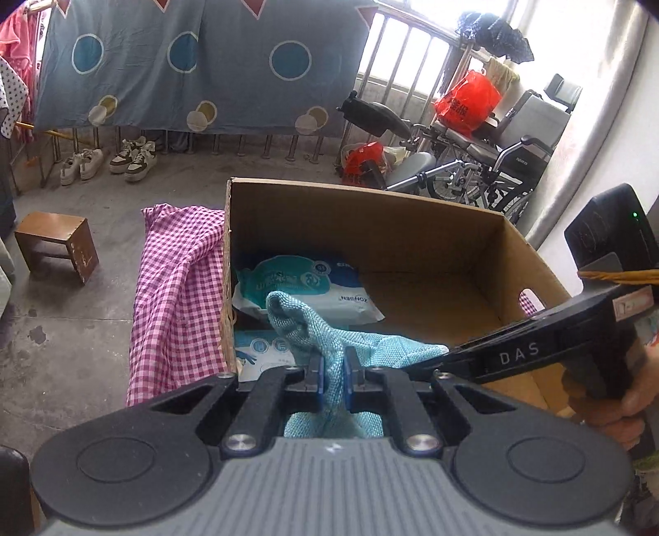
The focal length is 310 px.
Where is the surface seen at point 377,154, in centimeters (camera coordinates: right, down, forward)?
(22.4, -60.4, 138.9)

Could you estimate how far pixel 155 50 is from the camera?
976mm

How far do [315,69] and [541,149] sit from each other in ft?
3.765

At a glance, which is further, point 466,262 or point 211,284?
point 466,262

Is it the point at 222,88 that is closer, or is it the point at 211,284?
the point at 211,284

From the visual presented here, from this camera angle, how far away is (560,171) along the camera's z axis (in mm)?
879

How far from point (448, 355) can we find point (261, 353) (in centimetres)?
15.9

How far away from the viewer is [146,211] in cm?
40.5

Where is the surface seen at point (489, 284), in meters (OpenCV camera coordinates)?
(0.241, 0.007, 0.427)

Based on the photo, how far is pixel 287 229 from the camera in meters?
0.315

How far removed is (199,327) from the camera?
27.9cm

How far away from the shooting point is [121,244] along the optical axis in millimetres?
935

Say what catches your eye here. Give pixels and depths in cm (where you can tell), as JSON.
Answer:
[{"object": "teal cloth", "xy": [330, 351]}, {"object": "pink checked cloth", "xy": [177, 289], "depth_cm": 26.5}, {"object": "cardboard box", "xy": [371, 215], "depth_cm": 33.1}]

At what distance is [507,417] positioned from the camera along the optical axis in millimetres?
61

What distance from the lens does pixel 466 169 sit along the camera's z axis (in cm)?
108.0

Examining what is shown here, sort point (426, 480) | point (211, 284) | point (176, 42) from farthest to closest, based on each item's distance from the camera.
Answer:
1. point (176, 42)
2. point (211, 284)
3. point (426, 480)

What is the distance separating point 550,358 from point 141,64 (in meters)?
1.739

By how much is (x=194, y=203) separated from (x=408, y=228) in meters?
1.100
